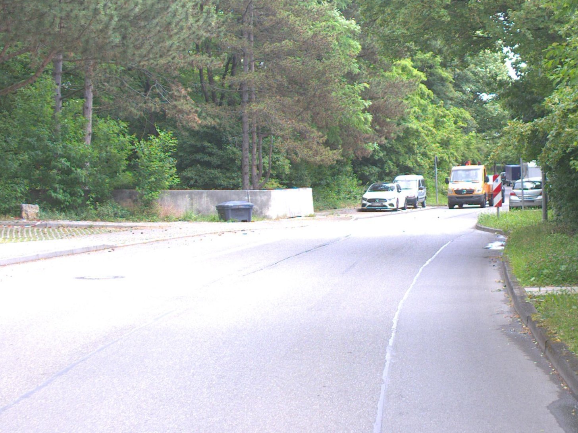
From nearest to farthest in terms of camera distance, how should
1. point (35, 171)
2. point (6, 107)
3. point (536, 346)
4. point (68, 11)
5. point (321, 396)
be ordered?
point (321, 396) < point (536, 346) < point (68, 11) < point (35, 171) < point (6, 107)

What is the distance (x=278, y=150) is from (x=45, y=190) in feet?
57.1

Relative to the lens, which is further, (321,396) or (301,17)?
(301,17)

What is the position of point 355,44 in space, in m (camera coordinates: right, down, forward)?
(2.97, -7.64, 60.66)

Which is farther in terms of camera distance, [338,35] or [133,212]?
[338,35]

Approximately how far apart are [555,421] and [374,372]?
2292 millimetres

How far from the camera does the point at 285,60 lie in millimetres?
53962

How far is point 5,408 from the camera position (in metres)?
8.86

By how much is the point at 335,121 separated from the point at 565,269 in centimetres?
3777

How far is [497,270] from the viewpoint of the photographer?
73.5ft

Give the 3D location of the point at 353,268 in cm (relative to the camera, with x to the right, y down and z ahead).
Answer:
(109, 86, 2285)

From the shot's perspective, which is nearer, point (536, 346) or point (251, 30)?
point (536, 346)

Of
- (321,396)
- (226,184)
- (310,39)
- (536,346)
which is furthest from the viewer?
(226,184)

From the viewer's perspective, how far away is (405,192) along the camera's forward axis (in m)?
67.3

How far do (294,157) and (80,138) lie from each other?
17566 mm

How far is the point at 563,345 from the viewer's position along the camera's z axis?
11.2m

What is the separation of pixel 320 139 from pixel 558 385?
43714 mm

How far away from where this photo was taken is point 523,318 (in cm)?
1436

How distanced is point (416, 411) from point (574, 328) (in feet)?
11.3

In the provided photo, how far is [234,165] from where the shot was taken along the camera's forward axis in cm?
5883

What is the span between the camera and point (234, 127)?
5920cm

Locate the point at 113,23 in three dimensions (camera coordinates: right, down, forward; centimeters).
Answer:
(-474, -518, 3678)

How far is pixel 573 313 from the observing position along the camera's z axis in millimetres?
13225
